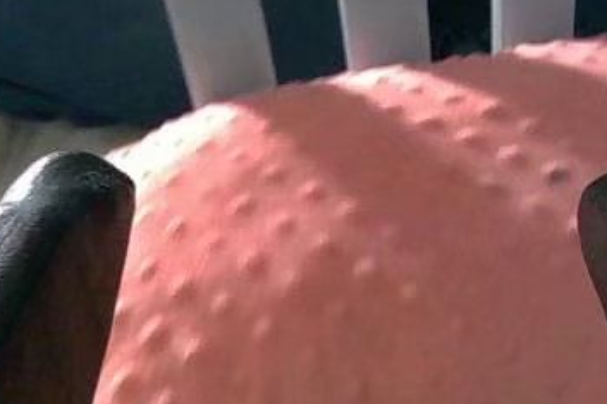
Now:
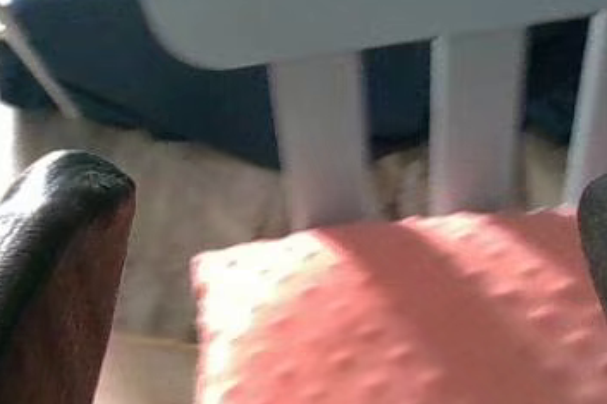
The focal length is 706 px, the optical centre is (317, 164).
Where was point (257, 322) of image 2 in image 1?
[146, 186]
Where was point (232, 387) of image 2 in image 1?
hidden
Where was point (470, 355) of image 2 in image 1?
[391, 181]
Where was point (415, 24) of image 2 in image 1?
out of view
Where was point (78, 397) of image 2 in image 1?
on the gripper
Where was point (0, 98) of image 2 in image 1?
out of view
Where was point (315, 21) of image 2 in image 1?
out of view
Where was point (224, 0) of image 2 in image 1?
out of view
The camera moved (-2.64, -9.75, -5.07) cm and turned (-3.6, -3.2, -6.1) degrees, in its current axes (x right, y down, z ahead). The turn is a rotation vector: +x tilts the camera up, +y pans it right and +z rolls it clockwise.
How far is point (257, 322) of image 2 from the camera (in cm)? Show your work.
In image 1: (146, 186)
Lens distortion: small
Without the rotation = (146, 186) rotated by (3.6, 3.2, 6.1) degrees = (188, 126)
Disparity in y = 126 - 322 = -196 px
Pixels from centre = 126 - 164 = -38 px
Depth = (focal length * move down - pixels from centre * move ahead) / disparity = (706 * (-9.75) - (-38) * (-5.07)) / (-196) = (-6883.5 - 192.66) / (-196) = -7076.16 / (-196) = 36.1 cm
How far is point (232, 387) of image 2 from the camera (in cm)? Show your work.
In image 1: hidden, so can't triangulate
Depth ≈ 34.4 cm
